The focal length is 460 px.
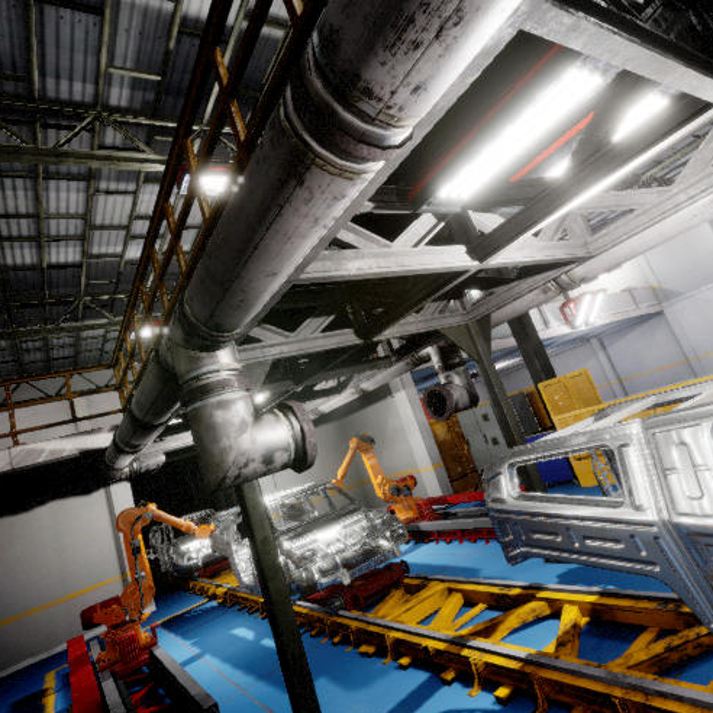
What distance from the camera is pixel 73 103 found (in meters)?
7.60

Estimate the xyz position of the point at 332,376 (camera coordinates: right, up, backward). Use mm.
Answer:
(-419, -312, -7817)

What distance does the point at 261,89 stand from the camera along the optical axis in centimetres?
867

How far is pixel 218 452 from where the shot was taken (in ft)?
11.0

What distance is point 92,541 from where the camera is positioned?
1163cm

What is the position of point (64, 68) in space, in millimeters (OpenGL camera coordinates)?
(-4642, 4573, -6979)

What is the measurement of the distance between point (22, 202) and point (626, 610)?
12055mm

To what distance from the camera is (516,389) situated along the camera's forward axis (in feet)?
107

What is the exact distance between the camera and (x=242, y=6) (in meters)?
6.94

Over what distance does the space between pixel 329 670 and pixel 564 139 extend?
5.83m

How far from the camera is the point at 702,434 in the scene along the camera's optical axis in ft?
8.01

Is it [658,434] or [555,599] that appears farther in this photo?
[555,599]

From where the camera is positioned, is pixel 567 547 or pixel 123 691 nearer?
pixel 567 547

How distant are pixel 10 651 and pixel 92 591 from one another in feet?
5.82

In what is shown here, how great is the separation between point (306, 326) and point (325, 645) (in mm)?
4087

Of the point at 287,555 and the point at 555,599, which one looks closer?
the point at 555,599

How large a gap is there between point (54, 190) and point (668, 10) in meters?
10.7

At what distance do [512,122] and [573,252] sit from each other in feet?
8.93

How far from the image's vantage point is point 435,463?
1306 cm

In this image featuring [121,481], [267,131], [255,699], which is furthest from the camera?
[121,481]

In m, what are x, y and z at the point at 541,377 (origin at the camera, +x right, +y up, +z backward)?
(4.54, -0.49, -11.68)

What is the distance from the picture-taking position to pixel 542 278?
5972 millimetres

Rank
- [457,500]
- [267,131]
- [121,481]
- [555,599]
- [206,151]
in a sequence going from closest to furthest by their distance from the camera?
[267,131] → [206,151] → [555,599] → [457,500] → [121,481]
